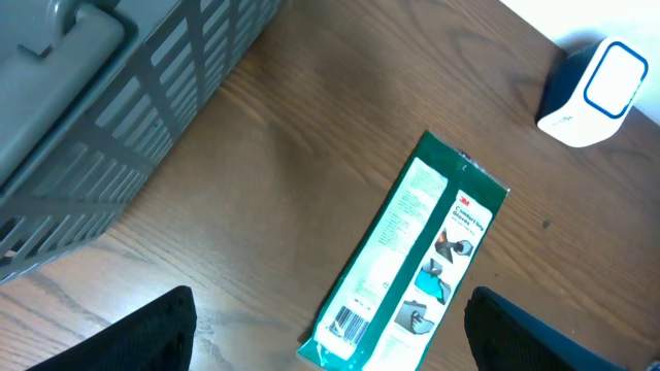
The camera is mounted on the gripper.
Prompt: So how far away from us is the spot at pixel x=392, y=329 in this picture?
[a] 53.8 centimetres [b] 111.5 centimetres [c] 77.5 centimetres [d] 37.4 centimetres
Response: [d]

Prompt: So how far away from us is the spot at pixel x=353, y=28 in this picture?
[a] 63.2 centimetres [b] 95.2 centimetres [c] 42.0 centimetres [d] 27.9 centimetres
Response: [c]

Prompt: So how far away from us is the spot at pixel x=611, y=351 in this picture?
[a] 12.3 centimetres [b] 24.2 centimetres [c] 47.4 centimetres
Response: [c]

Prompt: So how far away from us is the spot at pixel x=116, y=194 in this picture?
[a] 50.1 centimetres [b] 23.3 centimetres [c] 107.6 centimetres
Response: [b]

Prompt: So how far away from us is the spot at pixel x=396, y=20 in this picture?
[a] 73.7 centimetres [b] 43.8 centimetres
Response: [b]

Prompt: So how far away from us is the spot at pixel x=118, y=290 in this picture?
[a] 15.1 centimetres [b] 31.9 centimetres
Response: [b]

